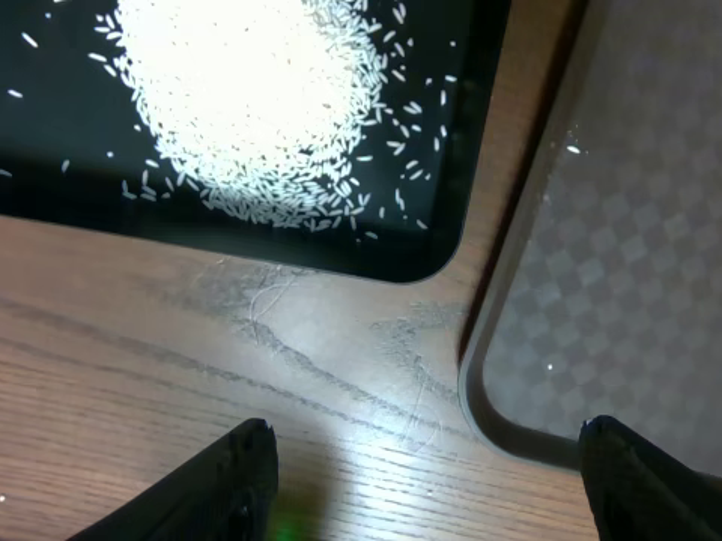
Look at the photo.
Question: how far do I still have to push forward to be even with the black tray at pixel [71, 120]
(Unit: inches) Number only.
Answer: 6.1

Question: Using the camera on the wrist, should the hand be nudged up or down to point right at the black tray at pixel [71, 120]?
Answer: up

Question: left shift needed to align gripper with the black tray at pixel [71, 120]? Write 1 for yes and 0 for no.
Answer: 1

